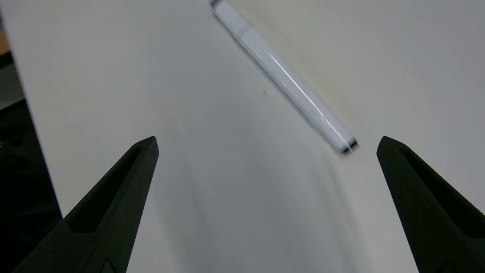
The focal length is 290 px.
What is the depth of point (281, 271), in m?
0.219
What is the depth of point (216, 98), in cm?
23.6
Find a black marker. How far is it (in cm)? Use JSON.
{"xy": [282, 73], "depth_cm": 23.2}
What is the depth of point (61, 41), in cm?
25.9
